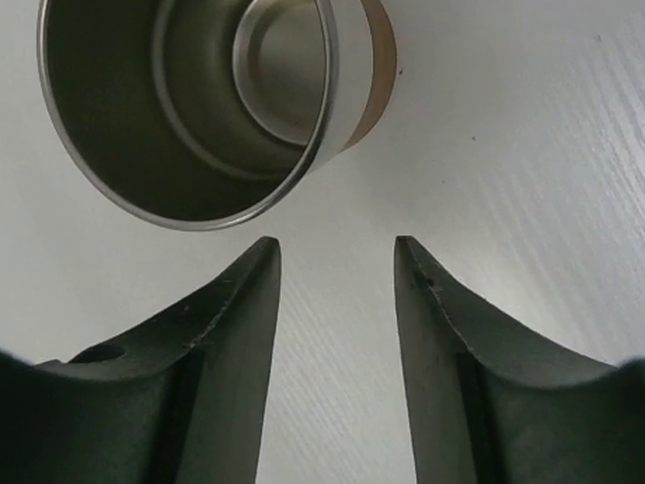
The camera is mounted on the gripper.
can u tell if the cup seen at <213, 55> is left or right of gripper Left, I think.
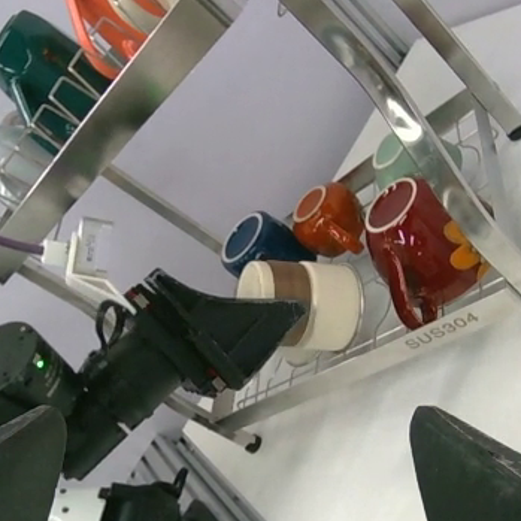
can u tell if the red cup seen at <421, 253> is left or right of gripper Right, I think.
